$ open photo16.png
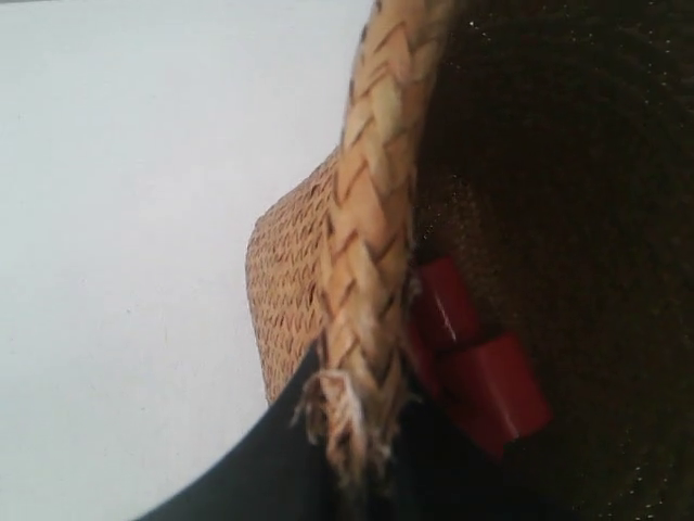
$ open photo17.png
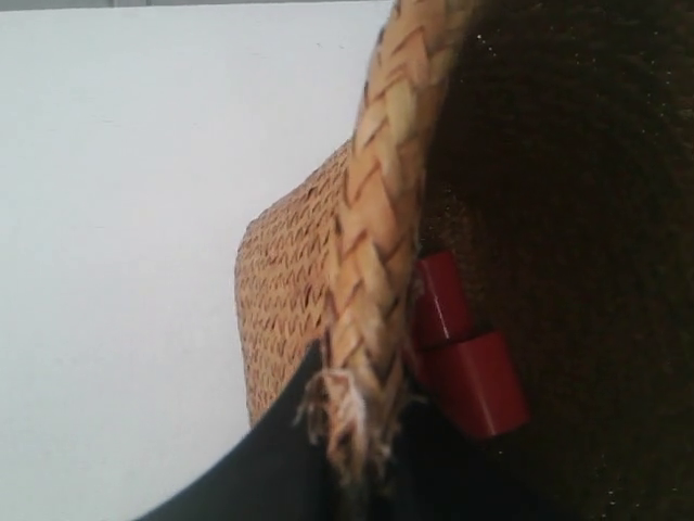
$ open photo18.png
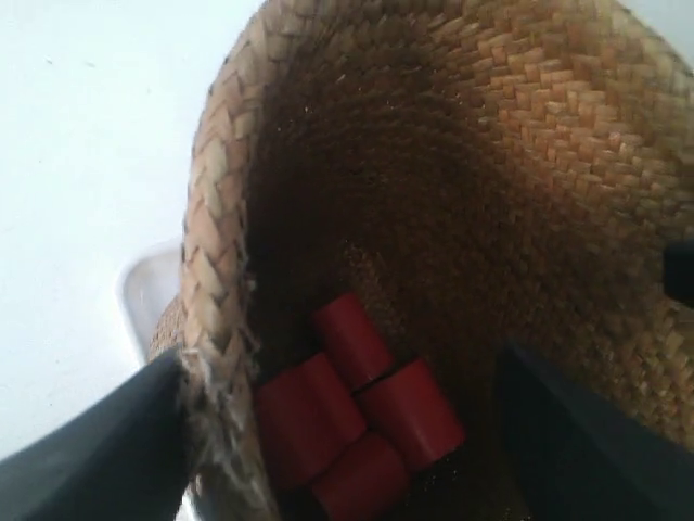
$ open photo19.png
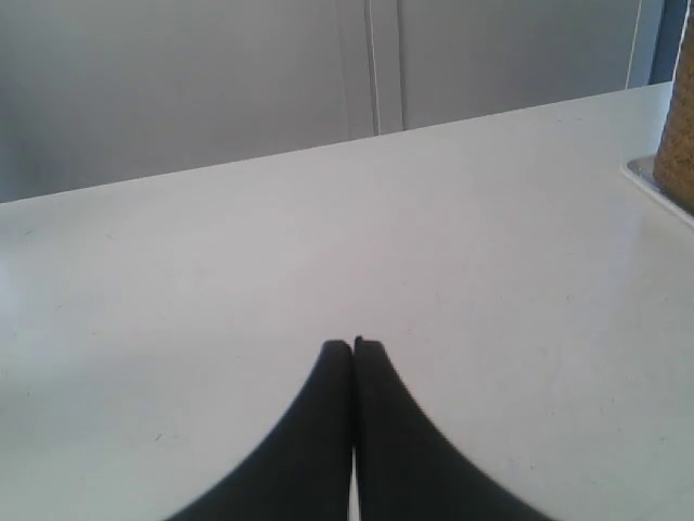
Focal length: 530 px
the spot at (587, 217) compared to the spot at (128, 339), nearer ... the spot at (128, 339)
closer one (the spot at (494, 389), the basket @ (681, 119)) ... the spot at (494, 389)
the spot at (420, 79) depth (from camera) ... 104.4 cm
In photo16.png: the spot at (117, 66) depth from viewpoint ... 51.3 cm
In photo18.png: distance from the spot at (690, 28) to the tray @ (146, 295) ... 59.7 cm
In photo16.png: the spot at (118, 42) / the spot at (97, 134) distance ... 12.2 cm
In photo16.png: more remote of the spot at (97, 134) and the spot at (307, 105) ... the spot at (307, 105)
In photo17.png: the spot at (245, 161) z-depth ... 48.7 cm
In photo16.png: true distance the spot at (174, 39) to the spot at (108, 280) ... 28.4 cm
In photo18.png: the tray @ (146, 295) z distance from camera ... 33.4 cm
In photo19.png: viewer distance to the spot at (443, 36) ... 101.7 cm
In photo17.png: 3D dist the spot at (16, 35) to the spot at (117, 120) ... 13.1 cm
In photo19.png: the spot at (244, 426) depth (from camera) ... 31.6 cm
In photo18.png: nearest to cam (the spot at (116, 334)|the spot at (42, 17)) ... the spot at (116, 334)
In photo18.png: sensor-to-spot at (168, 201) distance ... 37.2 cm
